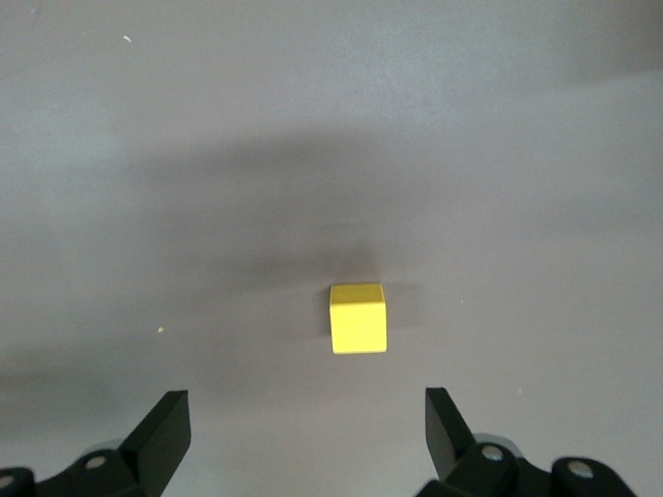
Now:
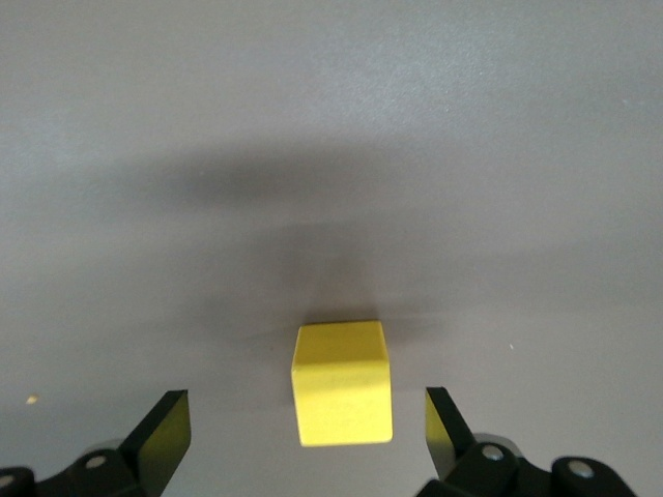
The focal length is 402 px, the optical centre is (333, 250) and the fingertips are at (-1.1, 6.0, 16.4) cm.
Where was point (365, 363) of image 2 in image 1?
[372, 303]
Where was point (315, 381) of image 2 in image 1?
[343, 312]
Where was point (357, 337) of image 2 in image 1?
[367, 290]
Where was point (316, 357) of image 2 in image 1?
[343, 301]
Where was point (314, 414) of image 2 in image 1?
[342, 333]
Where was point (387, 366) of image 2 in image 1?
[384, 304]
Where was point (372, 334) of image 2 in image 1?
[376, 289]
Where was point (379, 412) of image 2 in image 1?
[380, 332]
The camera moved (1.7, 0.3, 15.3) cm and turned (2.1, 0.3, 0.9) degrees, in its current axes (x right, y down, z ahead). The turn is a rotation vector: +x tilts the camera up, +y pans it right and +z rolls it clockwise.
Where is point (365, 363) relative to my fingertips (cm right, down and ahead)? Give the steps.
In image 1: (372, 303)
Lens distortion: small
Corrected for the turn = (372, 303) rotated by (-2.1, -0.3, -0.9) degrees = (371, 317)
Shift in y = 317 - 363 = -46 px
Pixels from centre = 317 - 250 = 67 px
Depth = (focal length · move down - pixels from centre · move ahead) / shift = (402 · 0.3 - 67 · 15.3) / (-46) = (120.6 - 1025.1) / (-46) = -904.5 / (-46) = 19.7 cm
Right of the camera = (x - centre x) · depth / focal length = (365 - 333) · 19.7 / 402 = 1.6 cm
Down from the camera = (y - centre y) · depth / focal length = (363 - 250) · 19.7 / 402 = 5.5 cm
From the fingertips = (right, down, depth) - fingertips = (1.6, 5.5, 19.7) - (-1.1, 6.0, 16.4) = (2.7, -0.5, 3.3) cm
Between the fingers? no
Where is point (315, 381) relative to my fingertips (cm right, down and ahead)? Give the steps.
In image 1: (343, 312)
Lens distortion: small
Corrected for the turn = (343, 312) rotated by (-2.1, -0.3, -0.9) degrees = (342, 327)
Shift in y = 327 - 381 = -54 px
Pixels from centre = 327 - 250 = 77 px
Depth = (focal length · move down - pixels from centre · move ahead) / shift = (402 · 0.3 - 77 · 15.3) / (-54) = (120.6 - 1178.1) / (-54) = -1057.5 / (-54) = 19.6 cm
Right of the camera = (x - centre x) · depth / focal length = (315 - 333) · 19.6 / 402 = -0.9 cm
Down from the camera = (y - centre y) · depth / focal length = (381 - 250) · 19.6 / 402 = 6.4 cm
From the fingertips = (right, down, depth) - fingertips = (-0.9, 6.4, 19.6) - (-1.1, 6.0, 16.4) = (0.2, 0.4, 3.2) cm
Between the fingers? no
